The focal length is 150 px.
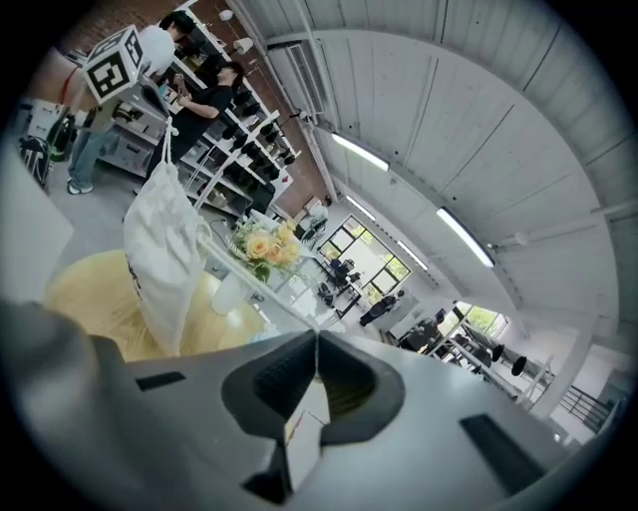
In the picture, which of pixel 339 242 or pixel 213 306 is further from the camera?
pixel 339 242

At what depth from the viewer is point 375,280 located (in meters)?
4.69

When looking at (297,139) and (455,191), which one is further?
(297,139)

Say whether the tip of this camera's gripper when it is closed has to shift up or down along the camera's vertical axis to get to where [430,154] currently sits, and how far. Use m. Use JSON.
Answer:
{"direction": "up", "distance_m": 1.471}

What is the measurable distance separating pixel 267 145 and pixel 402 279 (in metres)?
5.01

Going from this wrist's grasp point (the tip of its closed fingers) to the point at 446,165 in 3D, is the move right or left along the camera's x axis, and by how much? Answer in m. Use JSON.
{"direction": "right", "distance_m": 1.690}

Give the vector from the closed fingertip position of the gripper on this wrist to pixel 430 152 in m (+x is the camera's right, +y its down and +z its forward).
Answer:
(1.493, -1.480, 1.436)

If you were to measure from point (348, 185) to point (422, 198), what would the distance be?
8.847 feet

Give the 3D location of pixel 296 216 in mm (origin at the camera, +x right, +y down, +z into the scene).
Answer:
(-961, -1523, 5547)

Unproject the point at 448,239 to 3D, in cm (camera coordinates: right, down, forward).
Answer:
(274.6, -37.2, 268.4)

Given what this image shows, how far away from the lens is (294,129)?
9.368 feet

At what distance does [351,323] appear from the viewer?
3640 millimetres

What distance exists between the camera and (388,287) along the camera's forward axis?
456.7 centimetres

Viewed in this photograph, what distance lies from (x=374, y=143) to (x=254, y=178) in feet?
7.71

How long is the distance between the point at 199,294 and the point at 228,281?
127mm

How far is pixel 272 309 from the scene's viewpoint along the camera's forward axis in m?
1.84

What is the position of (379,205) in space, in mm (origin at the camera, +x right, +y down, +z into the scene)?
(1700, -1509, 4146)

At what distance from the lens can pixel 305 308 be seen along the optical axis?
2600 millimetres

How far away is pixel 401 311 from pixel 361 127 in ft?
17.66

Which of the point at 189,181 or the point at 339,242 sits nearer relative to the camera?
the point at 189,181

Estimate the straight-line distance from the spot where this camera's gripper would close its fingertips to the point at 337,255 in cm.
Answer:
492.3

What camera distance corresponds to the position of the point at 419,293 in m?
4.44

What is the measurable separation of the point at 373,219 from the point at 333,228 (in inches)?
53.80

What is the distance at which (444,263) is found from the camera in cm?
353.2

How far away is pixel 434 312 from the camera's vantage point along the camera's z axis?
13.939 feet

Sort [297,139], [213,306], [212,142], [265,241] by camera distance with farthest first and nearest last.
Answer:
1. [297,139]
2. [212,142]
3. [213,306]
4. [265,241]

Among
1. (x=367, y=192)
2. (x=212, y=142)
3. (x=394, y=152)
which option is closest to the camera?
(x=212, y=142)
